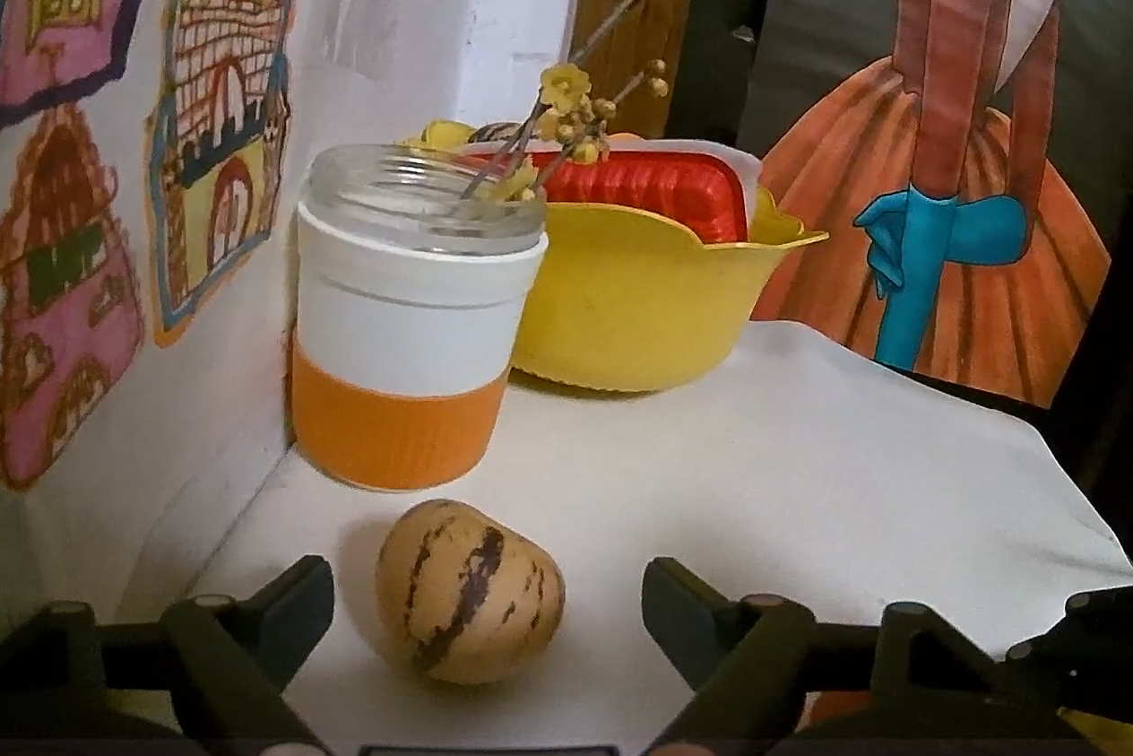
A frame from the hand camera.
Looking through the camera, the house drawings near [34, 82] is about 3 in away.
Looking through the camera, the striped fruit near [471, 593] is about 6 in away.
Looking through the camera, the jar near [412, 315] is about 8 in away.
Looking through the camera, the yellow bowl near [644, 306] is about 10 in away.
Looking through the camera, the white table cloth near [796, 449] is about 12 in away.
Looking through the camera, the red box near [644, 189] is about 11 in away.
